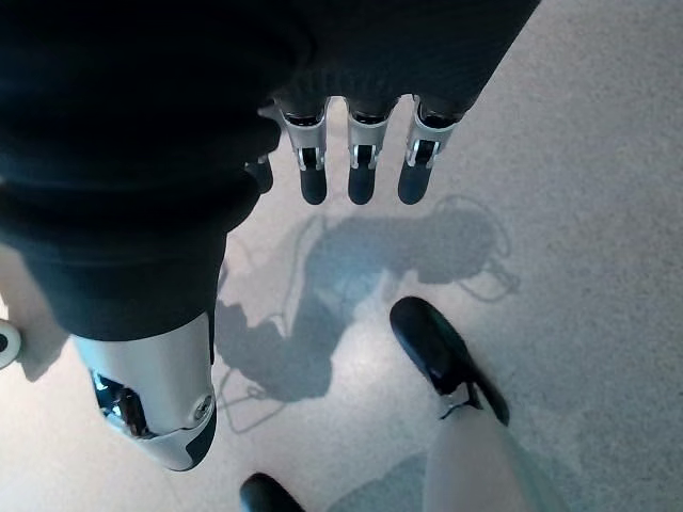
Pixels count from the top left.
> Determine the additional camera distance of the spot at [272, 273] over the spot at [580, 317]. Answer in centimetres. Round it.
Estimated 12 cm.
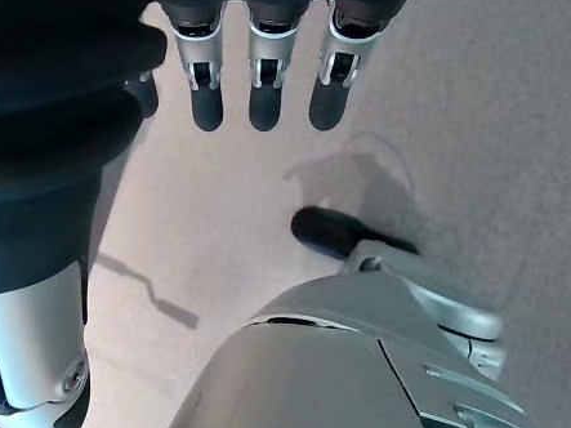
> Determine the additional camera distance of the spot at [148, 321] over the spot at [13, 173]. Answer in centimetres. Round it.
Estimated 66 cm.
